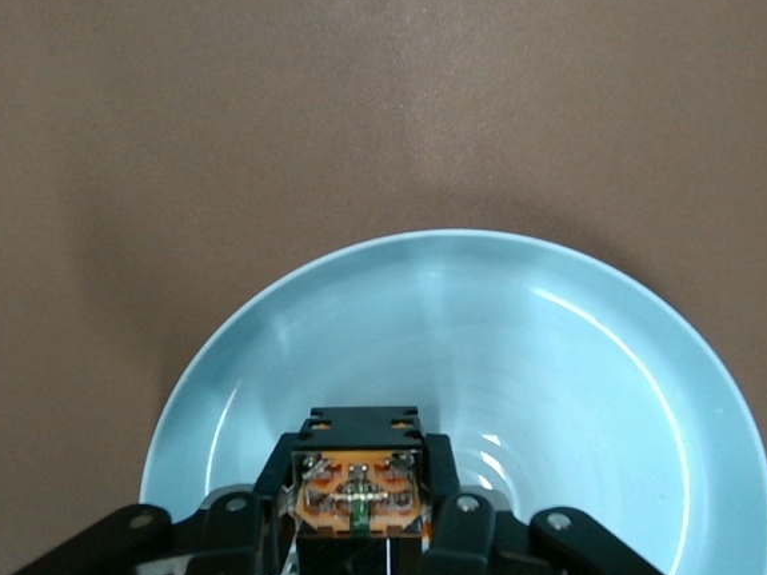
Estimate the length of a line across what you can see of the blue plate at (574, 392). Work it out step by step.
Actual span ≈ 15.7 cm
Opposite edges: (197, 353), (760, 441)
Apparent span = √((760 − 197)² + (441 − 353)²) = 570 px
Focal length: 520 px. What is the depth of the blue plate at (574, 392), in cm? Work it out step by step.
Depth = focal length × actual span ÷ apparent span = 520 × 15.7 ÷ 570 = 14.3 cm
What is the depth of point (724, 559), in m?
0.155
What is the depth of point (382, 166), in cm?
15.6
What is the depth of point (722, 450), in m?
0.149
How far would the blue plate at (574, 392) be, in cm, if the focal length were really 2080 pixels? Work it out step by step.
Depth = focal length × actual span ÷ apparent span = 2080 × 15.7 ÷ 570 = 57.3 cm
